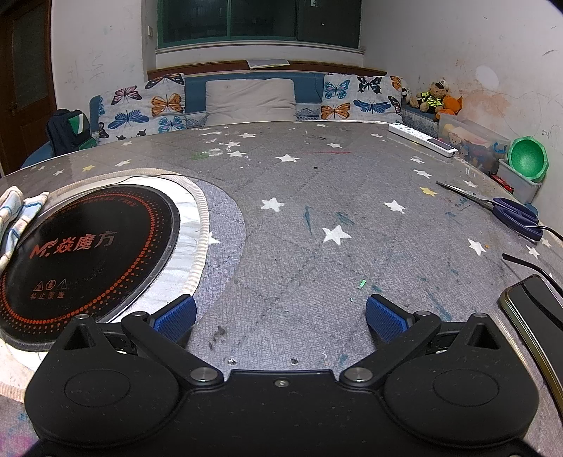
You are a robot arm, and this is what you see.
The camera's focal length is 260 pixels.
[request] From this vantage point, how far off is the surface at x=282, y=26 in m? Tell me briefly.
[reply] Estimated at 2.05m.
[request] From this vantage point, how far off is the surface at x=364, y=81 in m? Tell me briefly.
[reply] Estimated at 1.62m.
[request] From this vantage point, how far off is the surface at x=88, y=174 in m? Tell me briefly.
[reply] Estimated at 0.31m.
[request] From this vantage point, how far off is the surface at x=228, y=77 in m? Tell me briefly.
[reply] Estimated at 1.56m.
